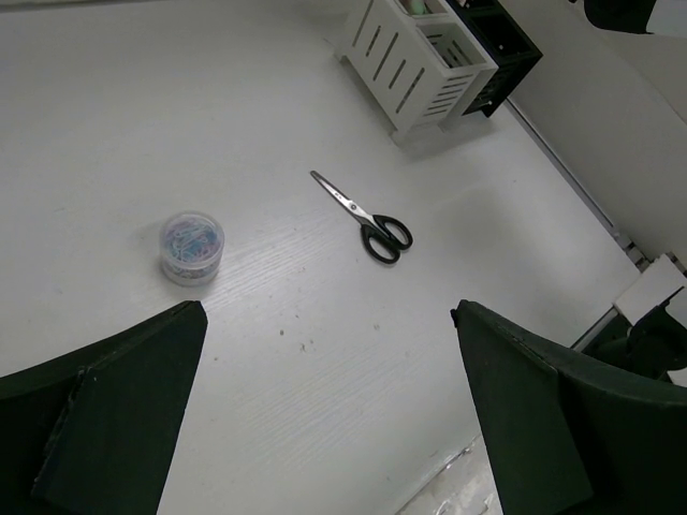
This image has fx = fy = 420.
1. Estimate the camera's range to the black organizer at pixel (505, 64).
~22.4 inches
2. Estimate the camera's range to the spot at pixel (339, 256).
~19.6 inches
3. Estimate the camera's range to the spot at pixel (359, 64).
~24.2 inches
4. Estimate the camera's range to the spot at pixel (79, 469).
~3.2 inches
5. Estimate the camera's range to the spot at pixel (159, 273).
~16.5 inches
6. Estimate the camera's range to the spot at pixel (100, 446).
~3.4 inches
